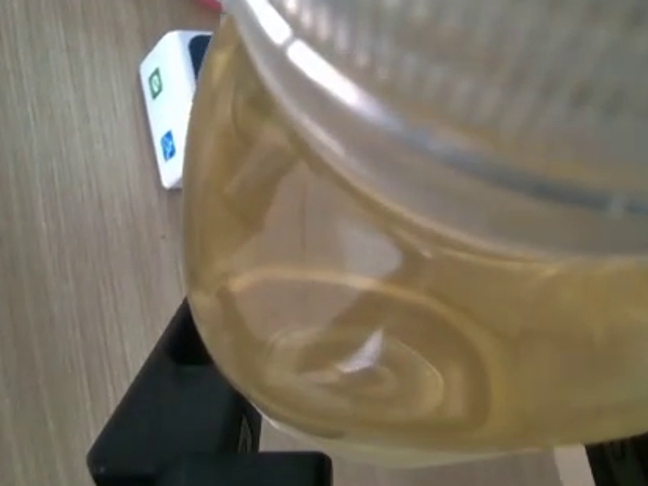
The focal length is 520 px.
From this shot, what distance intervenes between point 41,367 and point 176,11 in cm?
27.9

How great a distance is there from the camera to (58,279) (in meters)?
0.321

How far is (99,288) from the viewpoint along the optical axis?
332mm

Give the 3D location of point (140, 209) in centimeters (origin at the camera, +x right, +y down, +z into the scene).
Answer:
(-12.4, -2.3, 35.8)

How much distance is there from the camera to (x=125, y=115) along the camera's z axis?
0.367m

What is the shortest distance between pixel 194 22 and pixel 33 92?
0.458 feet

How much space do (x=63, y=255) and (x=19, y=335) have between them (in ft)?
0.170

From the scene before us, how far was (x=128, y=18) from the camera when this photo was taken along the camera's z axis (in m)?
0.387

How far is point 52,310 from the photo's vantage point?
31.5 centimetres

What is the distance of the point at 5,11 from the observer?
34.1cm

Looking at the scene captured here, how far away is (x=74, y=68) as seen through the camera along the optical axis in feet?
1.167

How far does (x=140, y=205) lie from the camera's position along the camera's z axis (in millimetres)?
359

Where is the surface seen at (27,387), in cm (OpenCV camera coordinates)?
(-16.5, 8.1, 29.9)

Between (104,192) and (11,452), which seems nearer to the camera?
(11,452)

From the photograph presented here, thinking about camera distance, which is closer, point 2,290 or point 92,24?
point 2,290

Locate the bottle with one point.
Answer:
(486, 298)

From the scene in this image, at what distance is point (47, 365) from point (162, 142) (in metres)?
0.157
